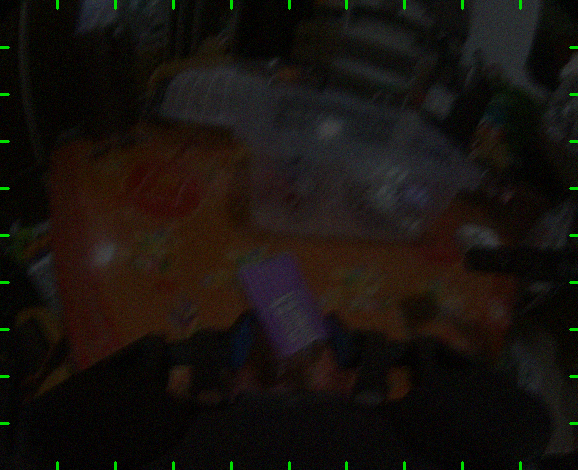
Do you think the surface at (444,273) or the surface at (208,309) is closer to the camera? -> That would be the surface at (208,309).
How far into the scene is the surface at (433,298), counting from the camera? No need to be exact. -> About 292 millimetres.
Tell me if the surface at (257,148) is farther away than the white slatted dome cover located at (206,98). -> no
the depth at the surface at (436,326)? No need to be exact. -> The depth is 265 millimetres.
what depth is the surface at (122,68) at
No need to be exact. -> Approximately 367 millimetres.
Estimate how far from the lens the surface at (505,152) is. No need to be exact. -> Somewhere near 700 millimetres.
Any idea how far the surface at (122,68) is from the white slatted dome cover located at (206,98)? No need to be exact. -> ~239 millimetres
